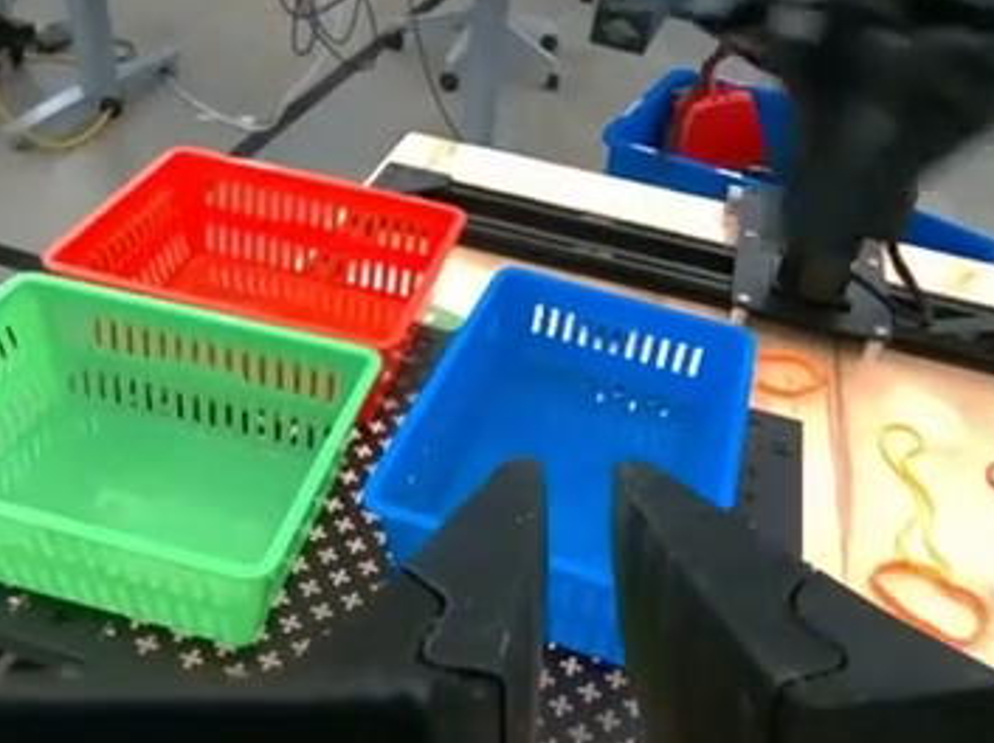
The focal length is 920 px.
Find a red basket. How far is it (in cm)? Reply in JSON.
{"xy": [254, 240], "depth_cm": 46.1}
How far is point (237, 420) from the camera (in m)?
0.370
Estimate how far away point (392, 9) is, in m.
3.483
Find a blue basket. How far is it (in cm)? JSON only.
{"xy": [587, 381], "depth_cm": 41.2}
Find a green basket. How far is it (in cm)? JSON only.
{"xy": [85, 454], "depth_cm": 36.2}
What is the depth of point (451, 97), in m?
3.032
